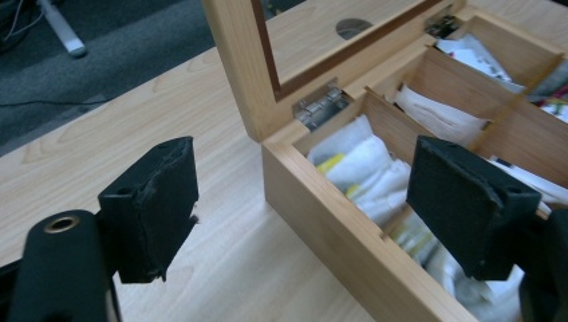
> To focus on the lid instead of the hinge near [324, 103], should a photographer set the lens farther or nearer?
farther
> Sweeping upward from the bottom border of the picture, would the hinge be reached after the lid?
no
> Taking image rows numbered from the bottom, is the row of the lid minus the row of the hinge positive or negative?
positive
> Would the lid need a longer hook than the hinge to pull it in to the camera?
yes
